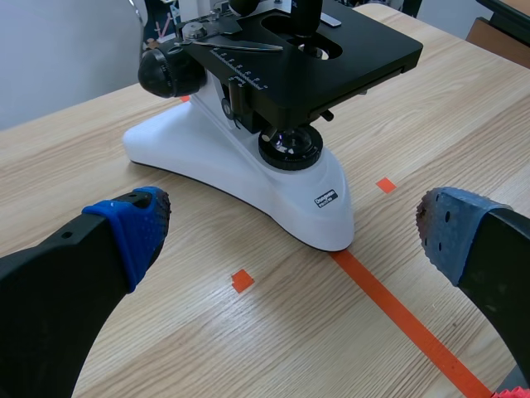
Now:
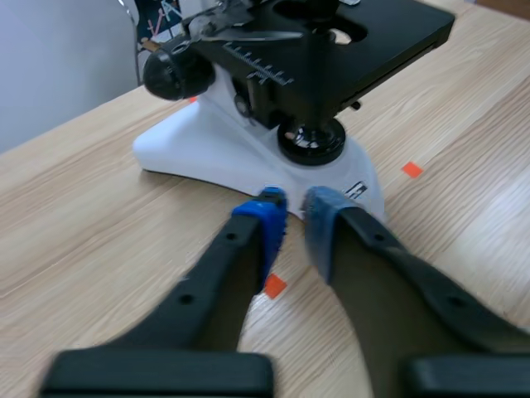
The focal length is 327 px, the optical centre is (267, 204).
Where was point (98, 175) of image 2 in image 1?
[88, 162]
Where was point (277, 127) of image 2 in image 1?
[259, 132]
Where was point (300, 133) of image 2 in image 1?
[279, 139]
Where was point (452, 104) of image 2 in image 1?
[430, 128]
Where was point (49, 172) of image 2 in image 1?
[39, 154]
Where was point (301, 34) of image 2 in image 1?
[282, 47]
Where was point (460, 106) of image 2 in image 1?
[438, 132]
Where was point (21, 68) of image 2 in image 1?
[25, 55]
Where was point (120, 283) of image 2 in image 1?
hidden
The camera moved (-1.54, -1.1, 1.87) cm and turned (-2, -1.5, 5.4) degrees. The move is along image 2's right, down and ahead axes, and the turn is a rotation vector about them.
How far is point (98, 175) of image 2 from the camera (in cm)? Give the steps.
In image 1: (88, 162)
Lens distortion: small
Without the rotation = (88, 162) rotated by (2, 1.5, -5.4) degrees = (95, 168)
Shift in y = 168 - 175 = -7 px, too small to triangulate
Depth by eye ≈ 40.7 cm
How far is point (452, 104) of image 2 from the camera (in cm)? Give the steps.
In image 1: (430, 128)
Lens distortion: small
Without the rotation = (430, 128) rotated by (2, 1.5, -5.4) degrees = (434, 99)
Shift in x = 434 - 452 = -18 px
Pixels from centre = 434 - 267 = 167 px
Depth = (focal length · move right - pixels from centre · move ahead) / shift = (327 · (-1.54) - 167 · 1.87) / (-18) = (-503.58 - 312.29) / (-18) = -815.87 / (-18) = 45.3 cm
